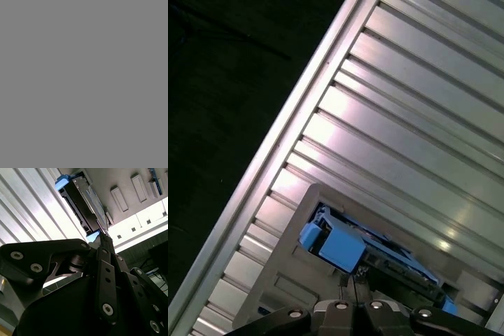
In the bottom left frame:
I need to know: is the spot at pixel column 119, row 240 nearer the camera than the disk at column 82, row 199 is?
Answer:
no
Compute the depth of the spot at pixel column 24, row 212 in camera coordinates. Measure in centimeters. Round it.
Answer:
around 34 cm
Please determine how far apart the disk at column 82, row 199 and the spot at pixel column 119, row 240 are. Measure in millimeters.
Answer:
around 215 mm
